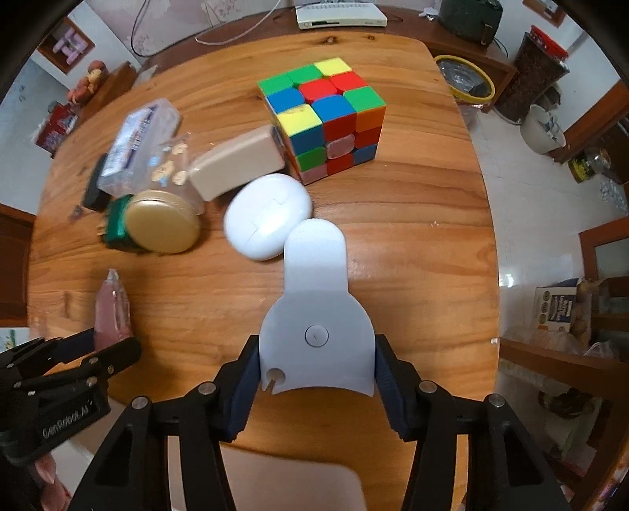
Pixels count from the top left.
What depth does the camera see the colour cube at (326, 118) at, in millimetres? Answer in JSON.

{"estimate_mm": 95}

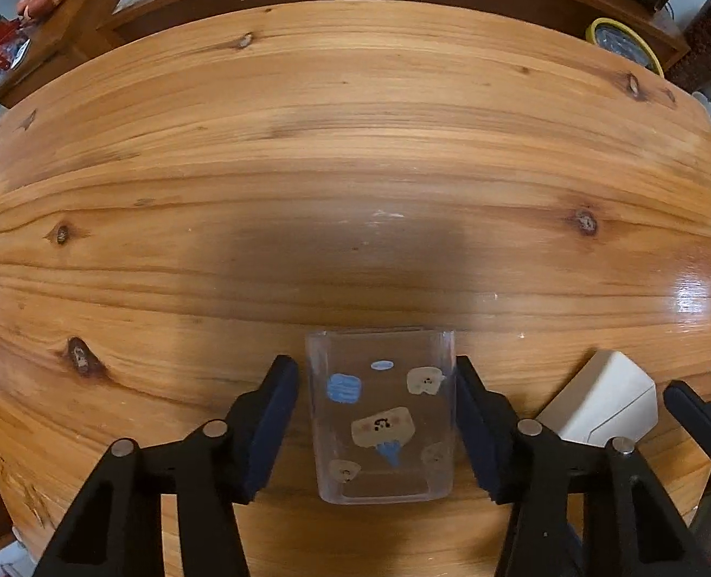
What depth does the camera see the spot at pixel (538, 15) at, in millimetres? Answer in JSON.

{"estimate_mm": 546}

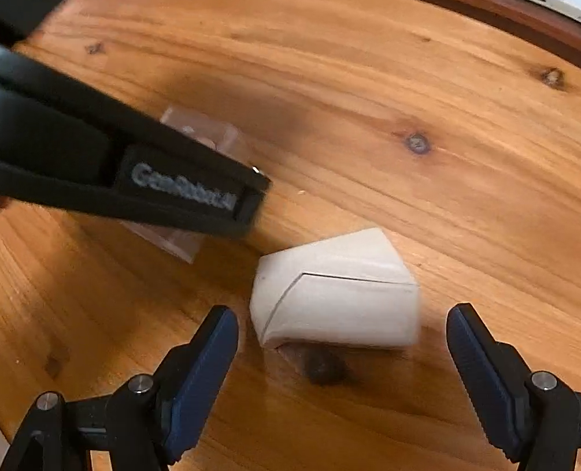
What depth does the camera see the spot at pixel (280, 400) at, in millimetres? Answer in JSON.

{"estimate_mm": 132}

